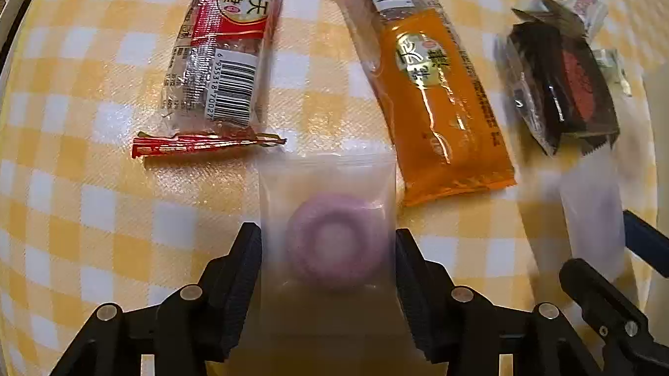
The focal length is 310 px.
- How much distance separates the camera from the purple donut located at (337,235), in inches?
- 4.2 inches.
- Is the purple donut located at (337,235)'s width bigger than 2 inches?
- No.
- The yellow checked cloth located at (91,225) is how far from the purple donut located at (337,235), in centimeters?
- 11.0 centimeters.
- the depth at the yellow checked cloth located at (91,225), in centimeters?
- 10.9 centimeters.
